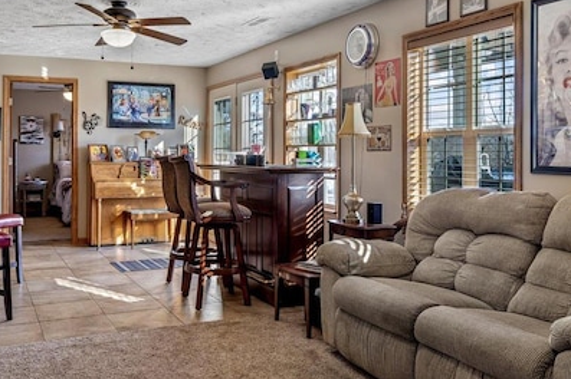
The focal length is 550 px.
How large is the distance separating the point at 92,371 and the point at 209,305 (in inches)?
56.1

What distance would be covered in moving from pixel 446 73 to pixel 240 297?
2.34 meters

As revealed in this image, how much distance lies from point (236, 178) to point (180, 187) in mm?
883

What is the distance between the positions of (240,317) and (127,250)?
10.4 ft

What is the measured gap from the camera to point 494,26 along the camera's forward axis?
3593 millimetres

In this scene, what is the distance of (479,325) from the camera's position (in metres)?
2.44

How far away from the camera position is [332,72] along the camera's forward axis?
5221 millimetres

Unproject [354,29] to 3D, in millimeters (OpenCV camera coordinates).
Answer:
(582, -1375, 4724)

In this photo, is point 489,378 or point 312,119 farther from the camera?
point 312,119

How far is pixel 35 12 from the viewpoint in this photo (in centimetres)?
455

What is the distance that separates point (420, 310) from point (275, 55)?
396 cm

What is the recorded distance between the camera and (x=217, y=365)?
10.1ft

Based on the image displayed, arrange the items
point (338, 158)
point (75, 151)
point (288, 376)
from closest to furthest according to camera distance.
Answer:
point (288, 376) → point (338, 158) → point (75, 151)

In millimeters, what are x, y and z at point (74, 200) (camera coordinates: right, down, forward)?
(-2821, 148, 7072)

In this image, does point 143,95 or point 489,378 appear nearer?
point 489,378

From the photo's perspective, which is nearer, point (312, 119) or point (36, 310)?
point (36, 310)

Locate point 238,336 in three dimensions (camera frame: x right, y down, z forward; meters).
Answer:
(-0.31, 0.94, 3.55)

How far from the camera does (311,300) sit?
3.66m

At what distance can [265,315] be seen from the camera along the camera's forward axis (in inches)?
160

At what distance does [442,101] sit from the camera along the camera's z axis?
407 centimetres

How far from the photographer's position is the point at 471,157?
387cm

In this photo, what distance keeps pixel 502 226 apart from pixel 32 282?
13.0 feet

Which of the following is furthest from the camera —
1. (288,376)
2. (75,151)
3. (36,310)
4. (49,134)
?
(49,134)
